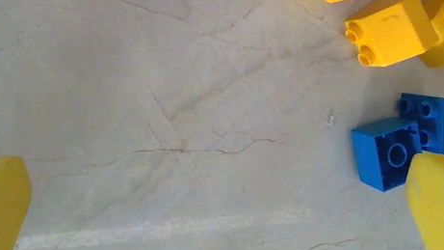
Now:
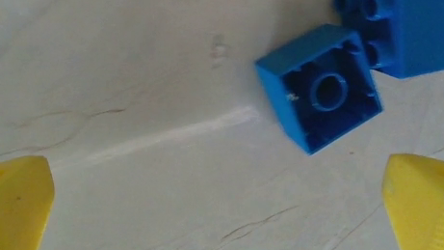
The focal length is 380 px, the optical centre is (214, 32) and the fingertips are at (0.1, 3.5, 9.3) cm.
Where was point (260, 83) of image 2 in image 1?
[351, 144]
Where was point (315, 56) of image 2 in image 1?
[394, 130]
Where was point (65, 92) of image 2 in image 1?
[247, 121]
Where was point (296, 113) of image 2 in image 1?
[379, 162]
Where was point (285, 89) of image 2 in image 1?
[377, 145]
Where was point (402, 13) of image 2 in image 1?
[443, 116]
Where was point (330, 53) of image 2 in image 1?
[400, 132]
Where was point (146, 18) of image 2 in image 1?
[298, 89]
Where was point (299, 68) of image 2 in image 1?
[384, 135]
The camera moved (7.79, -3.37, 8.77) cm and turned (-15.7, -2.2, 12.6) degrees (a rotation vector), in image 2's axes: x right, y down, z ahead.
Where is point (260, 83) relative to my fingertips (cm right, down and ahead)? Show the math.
Match in image 1: (351, 144)
Lens distortion: small
Without the rotation = (351, 144) rotated by (15.7, 2.2, -12.6) degrees = (373, 5)
Shift in x = 373 - 260 = 113 px
Pixels from centre = 373 - 214 = 159 px
Depth = (focal length * move right - pixels from centre * move ahead) / shift = (380 * 7.79 - 159 * 8.77) / 113 = (2960.2 - 1394.43) / 113 = 1565.77 / 113 = 13.9 cm
Right of the camera = (x - centre x) * depth / focal length = (260 - 214) * 13.9 / 380 = 1.7 cm
Down from the camera = (y - centre y) * depth / focal length = (83 - 32) * 13.9 / 380 = 1.9 cm
From the fingertips = (right, down, depth) - fingertips = (1.7, 1.9, 13.9) - (0.1, 3.5, 9.3) = (1.6, -1.6, 4.6) cm
If I closed now, would that point be between the fingertips? no
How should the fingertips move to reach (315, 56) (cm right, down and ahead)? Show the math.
Match in image 1: (394, 130)
Lens distortion: small
Without the rotation = (394, 130) rotated by (15.7, 2.2, -12.6) degrees = (414, -17)
Shift in x = 414 - 315 = 99 px
Pixels from centre = 414 - 214 = 200 px
Depth = (focal length * move right - pixels from centre * move ahead) / shift = (380 * 7.79 - 200 * 8.77) / 99 = (2960.2 - 1754) / 99 = 1206.2 / 99 = 12.2 cm
Right of the camera = (x - centre x) * depth / focal length = (315 - 214) * 12.2 / 380 = 3.2 cm
Down from the camera = (y - centre y) * depth / focal length = (56 - 32) * 12.2 / 380 = 0.8 cm
From the fingertips = (right, down, depth) - fingertips = (3.2, 0.8, 12.2) - (0.1, 3.5, 9.3) = (3.1, -2.7, 2.9) cm
If I closed now, would that point be between the fingertips? no
